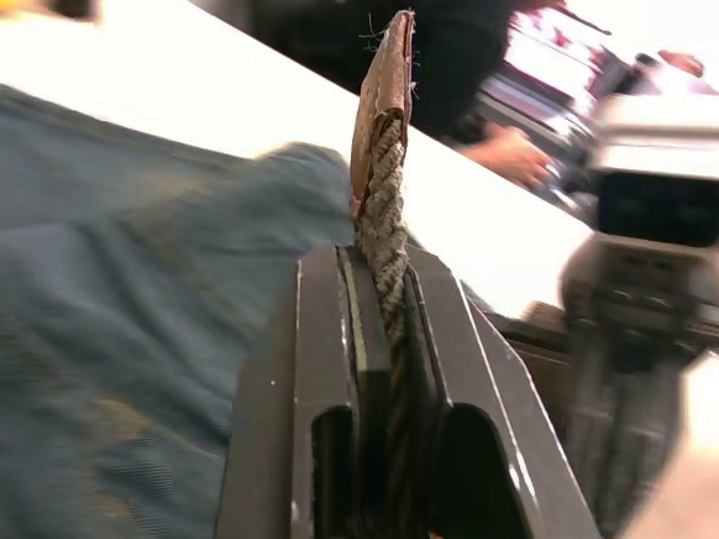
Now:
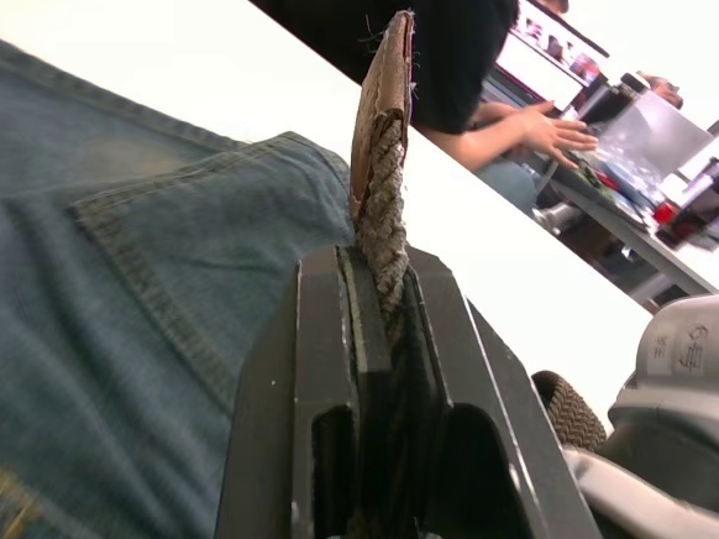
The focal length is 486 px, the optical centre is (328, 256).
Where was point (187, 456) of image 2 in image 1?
hidden
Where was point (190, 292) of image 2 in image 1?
[226, 276]
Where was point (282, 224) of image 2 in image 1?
[298, 216]
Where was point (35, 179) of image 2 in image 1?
[92, 206]
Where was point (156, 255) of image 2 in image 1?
[195, 250]
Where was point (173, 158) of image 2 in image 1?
[201, 178]
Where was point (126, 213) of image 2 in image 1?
[167, 219]
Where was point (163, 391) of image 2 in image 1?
[213, 351]
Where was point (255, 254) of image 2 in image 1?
[277, 242]
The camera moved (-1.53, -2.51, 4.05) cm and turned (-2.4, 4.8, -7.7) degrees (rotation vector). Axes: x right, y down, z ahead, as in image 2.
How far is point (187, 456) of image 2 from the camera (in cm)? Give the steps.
In image 1: hidden, so can't triangulate
Depth by eye ≈ 17.3 cm
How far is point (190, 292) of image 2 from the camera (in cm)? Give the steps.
In image 1: (226, 276)
Lens distortion: small
With the camera's turn undone = (226, 276) rotated by (2.4, -4.8, 7.7) degrees = (182, 239)
Disparity in y = 239 - 292 = -53 px
Pixels from centre = 239 - 256 = -17 px
Depth = (focal length · move down - pixels from centre · move ahead) / disparity = (486 · (-2.51) - (-17) · 4.05) / (-53) = (-1219.86 - (-68.85)) / (-53) = -1151.01 / (-53) = 21.7 cm
